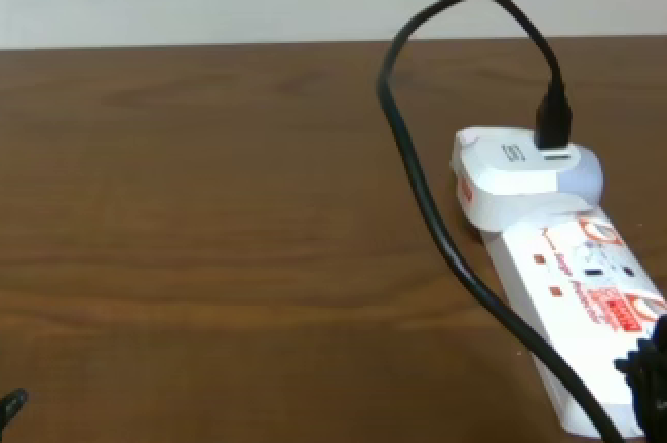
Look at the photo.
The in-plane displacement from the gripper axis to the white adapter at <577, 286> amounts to 5 inches right and 4 inches down.
